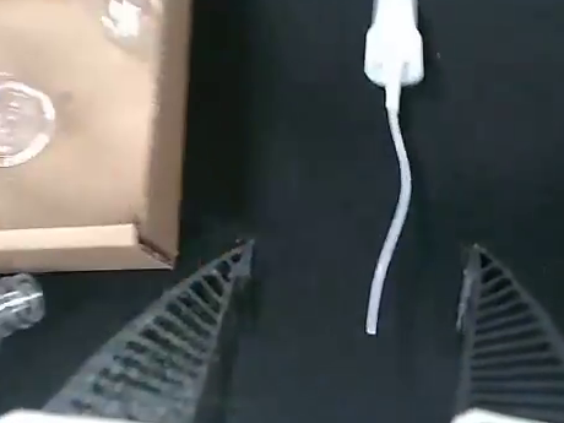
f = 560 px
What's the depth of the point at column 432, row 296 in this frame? 20cm
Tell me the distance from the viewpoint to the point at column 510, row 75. 22cm
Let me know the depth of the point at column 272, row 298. 21cm
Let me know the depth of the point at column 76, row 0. 25cm
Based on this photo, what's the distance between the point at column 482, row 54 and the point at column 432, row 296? 10cm
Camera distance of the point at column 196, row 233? 22cm
